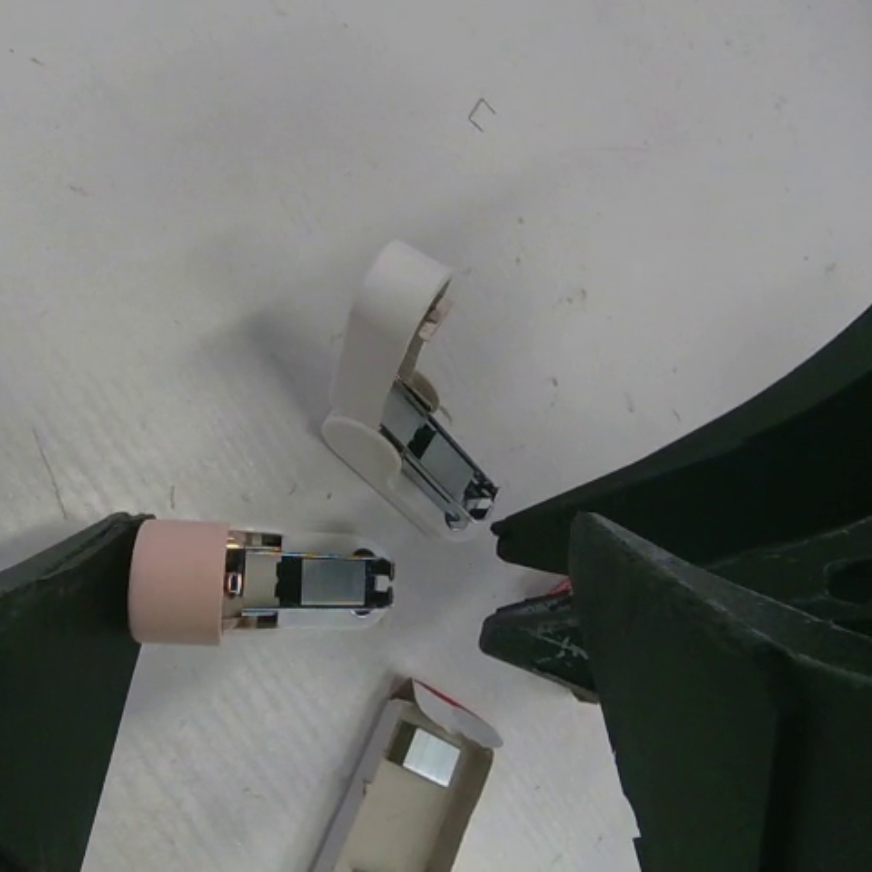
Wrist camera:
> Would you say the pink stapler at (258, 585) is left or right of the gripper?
Left
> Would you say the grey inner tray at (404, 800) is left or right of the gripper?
Right
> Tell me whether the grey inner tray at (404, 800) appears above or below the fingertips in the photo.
Below
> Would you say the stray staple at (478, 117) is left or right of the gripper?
Right
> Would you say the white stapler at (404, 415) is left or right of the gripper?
Right
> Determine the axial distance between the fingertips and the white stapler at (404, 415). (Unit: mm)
56mm
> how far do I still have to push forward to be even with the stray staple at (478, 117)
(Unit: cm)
18.4cm
